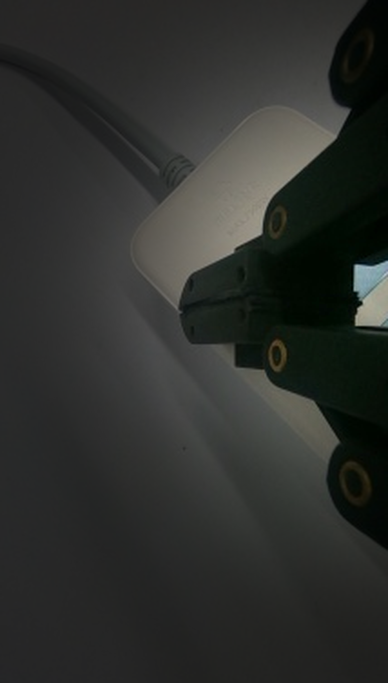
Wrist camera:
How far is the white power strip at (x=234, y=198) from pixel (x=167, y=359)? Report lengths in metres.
Roughly 0.062 m
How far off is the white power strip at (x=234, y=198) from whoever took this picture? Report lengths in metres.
Roughly 0.125 m
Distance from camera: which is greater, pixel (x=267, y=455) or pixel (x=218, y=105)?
Pixel (x=218, y=105)
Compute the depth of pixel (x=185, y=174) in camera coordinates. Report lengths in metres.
Roughly 0.141 m
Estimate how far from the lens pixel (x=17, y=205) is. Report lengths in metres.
Roughly 0.183 m
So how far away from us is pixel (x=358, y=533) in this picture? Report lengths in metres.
Roughly 0.122 m
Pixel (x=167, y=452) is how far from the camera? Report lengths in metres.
Roughly 0.141 m
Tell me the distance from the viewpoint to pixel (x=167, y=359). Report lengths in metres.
Roughly 0.149 m
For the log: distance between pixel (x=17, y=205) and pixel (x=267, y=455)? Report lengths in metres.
Roughly 0.156 m
